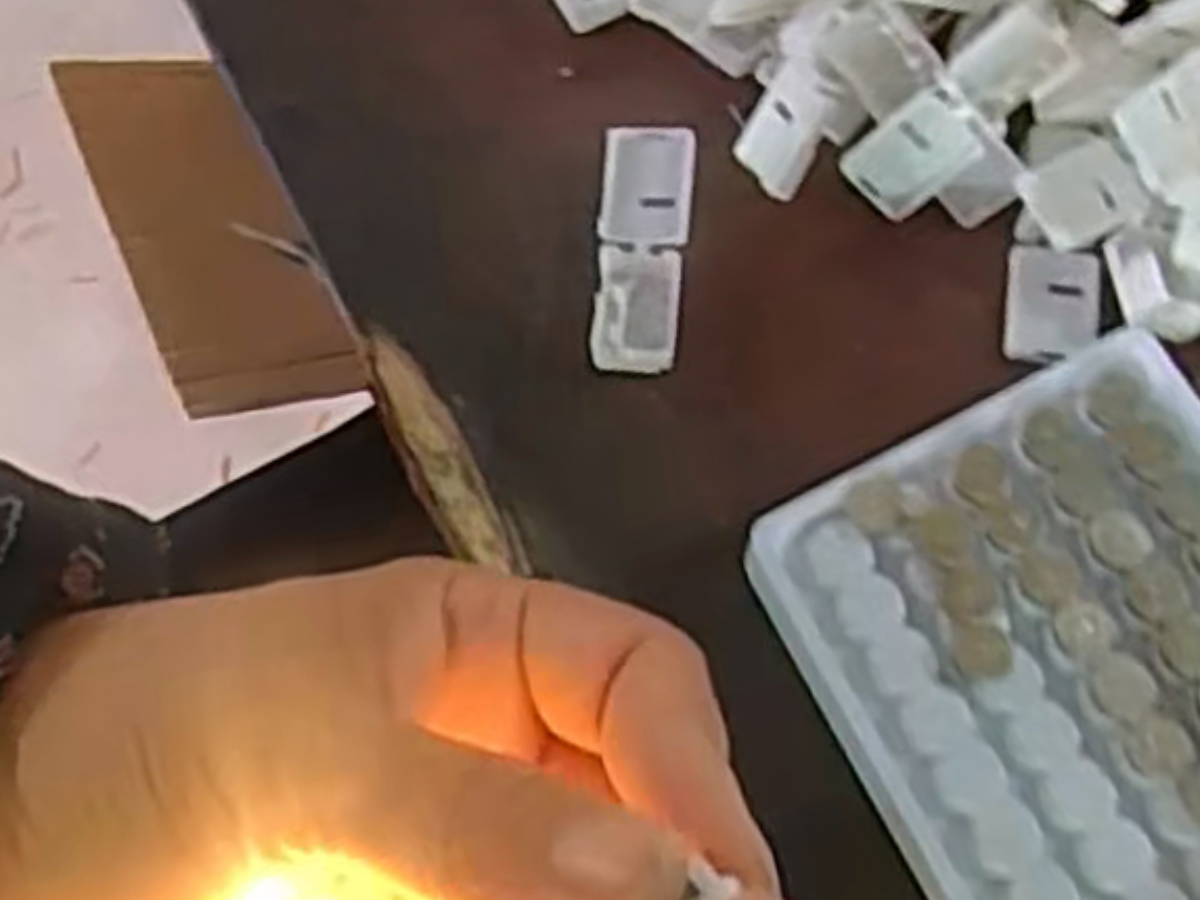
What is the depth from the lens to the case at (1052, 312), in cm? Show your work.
Edge pixels: (1044, 246), (1044, 364)
Real size across the view: about 2.6 cm
Size in pixels = 364 - 246 = 118 px
Focal length: about 1440 px
Depth = focal length * real size / size in pixels = 1440 * 2.6 / 118 = 31.7 cm
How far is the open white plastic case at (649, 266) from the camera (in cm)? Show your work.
Edge pixels: (653, 126), (629, 374)
Real size across the view: about 5.6 cm
Size in pixels = sqrt((653 - 629)^2 + (374 - 126)^2) = 249 px
Depth = focal length * real size / size in pixels = 1440 * 5.6 / 249 = 32.4 cm
